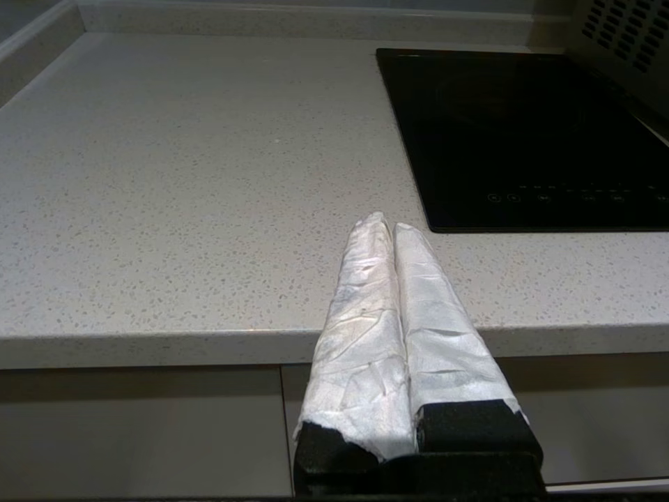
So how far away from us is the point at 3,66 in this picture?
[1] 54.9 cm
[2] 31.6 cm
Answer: [1]
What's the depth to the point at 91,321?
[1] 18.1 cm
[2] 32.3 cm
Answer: [2]
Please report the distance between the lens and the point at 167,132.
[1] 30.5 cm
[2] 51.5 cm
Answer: [2]
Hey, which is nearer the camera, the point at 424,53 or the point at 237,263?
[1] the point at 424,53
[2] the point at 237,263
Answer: [2]
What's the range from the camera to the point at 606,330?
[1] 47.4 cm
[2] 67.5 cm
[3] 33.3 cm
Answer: [3]
